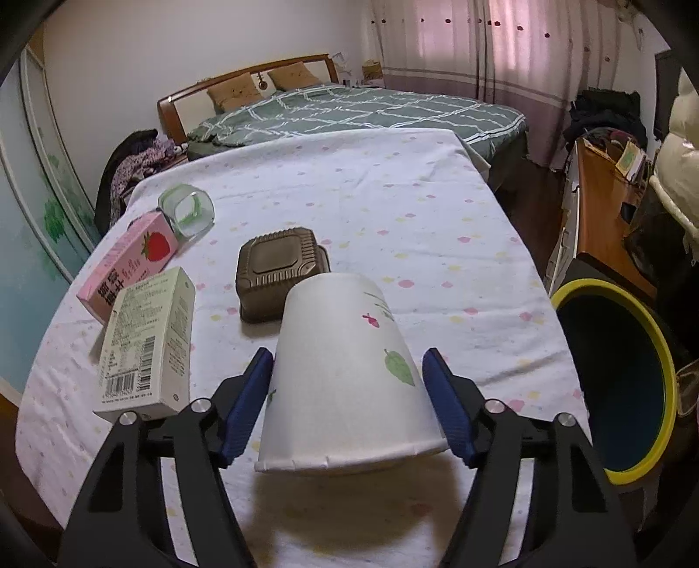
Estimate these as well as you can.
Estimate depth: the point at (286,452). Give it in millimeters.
71 mm
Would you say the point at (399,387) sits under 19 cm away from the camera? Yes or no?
yes
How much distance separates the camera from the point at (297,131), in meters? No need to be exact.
1.17 m
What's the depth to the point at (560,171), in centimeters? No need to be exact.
186 cm
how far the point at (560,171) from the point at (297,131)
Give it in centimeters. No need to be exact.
249 cm
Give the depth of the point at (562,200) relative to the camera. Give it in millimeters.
1624 mm
